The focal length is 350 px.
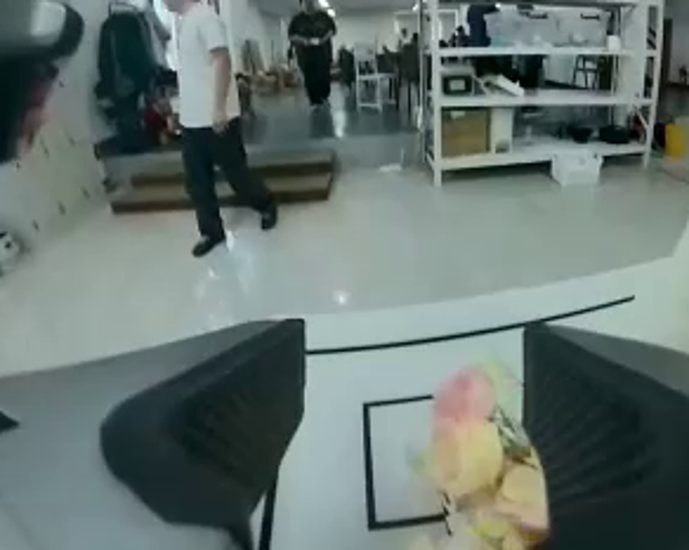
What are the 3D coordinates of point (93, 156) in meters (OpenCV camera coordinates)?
(-2.477, -0.959, 3.059)

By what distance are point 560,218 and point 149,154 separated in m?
3.342

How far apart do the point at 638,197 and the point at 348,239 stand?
201.7 centimetres

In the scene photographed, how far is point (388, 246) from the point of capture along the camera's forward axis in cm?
196.4

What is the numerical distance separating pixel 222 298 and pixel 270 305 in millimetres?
254

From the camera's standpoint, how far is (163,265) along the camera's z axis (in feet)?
6.731

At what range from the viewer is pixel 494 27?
2046 millimetres

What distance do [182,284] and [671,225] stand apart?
2780 mm

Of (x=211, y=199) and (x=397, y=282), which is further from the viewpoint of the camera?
(x=211, y=199)

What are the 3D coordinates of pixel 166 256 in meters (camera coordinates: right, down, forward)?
(-1.067, -0.070, 2.121)

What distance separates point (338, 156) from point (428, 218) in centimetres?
119.2

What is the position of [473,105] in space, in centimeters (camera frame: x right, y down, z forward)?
(89.3, -116.1, 216.3)

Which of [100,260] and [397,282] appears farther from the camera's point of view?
[100,260]

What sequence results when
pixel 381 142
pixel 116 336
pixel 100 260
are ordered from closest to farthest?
1. pixel 116 336
2. pixel 100 260
3. pixel 381 142

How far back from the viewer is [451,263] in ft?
5.749

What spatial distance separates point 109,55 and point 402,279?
3485 mm

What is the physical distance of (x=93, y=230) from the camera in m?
2.528

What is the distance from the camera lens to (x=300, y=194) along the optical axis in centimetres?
249.7

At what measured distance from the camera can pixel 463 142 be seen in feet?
7.898

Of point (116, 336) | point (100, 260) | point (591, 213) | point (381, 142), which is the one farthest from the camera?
point (381, 142)

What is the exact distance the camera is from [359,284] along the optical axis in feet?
5.658

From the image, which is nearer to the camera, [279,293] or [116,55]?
[279,293]

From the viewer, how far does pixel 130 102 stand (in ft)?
10.297
